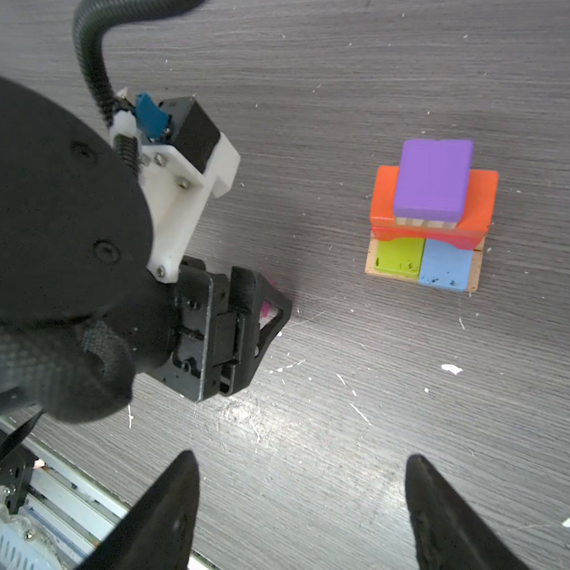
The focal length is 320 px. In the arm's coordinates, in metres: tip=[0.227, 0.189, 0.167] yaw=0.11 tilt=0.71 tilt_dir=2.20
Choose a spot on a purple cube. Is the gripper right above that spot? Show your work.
Purple cube: pixel (430, 194)
Going straight down, the gripper lands at: (383, 385)
Offset right in the image ≈ 0.039 m
Offset up in the image ≈ 0.093 m
Image right, in the arm's axes = (cos(yaw), sin(yaw)) = (cos(0.11), sin(0.11)) = (0.994, 0.110)
Image up, in the arm's axes = (-sin(yaw), cos(yaw)) = (-0.110, 0.994)
Move = offset right × image right + offset up × image up = 0.039 × (0.994, 0.110) + 0.093 × (-0.110, 0.994) = (0.029, 0.097) m
Goal = tip + move = (0.227, 0.189) + (0.029, 0.097) = (0.256, 0.286) m
Length of the move = √(0.029² + 0.097²) = 0.101 m
Lined up (within 0.02 m)? 0.101 ≥ 0.02, so no
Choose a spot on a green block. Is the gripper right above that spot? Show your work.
Green block: pixel (399, 256)
Going straight down, the gripper lands at: (383, 385)
Offset right in the image ≈ 0.018 m
Offset up in the image ≈ 0.083 m
Image right, in the arm's axes = (cos(yaw), sin(yaw)) = (cos(0.11), sin(0.11)) = (0.994, 0.110)
Image up, in the arm's axes = (-sin(yaw), cos(yaw)) = (-0.110, 0.994)
Move = offset right × image right + offset up × image up = 0.018 × (0.994, 0.110) + 0.083 × (-0.110, 0.994) = (0.009, 0.084) m
Goal = tip + move = (0.227, 0.189) + (0.009, 0.084) = (0.236, 0.273) m
Length of the move = √(0.009² + 0.084²) = 0.084 m
Lined up (within 0.02 m)? 0.084 ≥ 0.02, so no
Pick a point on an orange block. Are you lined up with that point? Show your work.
Orange block: pixel (471, 230)
Going straight down, the gripper lands at: (383, 385)
Offset right in the image ≈ 0.058 m
Offset up in the image ≈ 0.084 m
Image right, in the arm's axes = (cos(yaw), sin(yaw)) = (cos(0.11), sin(0.11)) = (0.994, 0.110)
Image up, in the arm's axes = (-sin(yaw), cos(yaw)) = (-0.110, 0.994)
Move = offset right × image right + offset up × image up = 0.058 × (0.994, 0.110) + 0.084 × (-0.110, 0.994) = (0.048, 0.090) m
Goal = tip + move = (0.227, 0.189) + (0.048, 0.090) = (0.275, 0.279) m
Length of the move = √(0.048² + 0.090²) = 0.102 m
Lined up (within 0.02 m)? 0.102 ≥ 0.02, so no
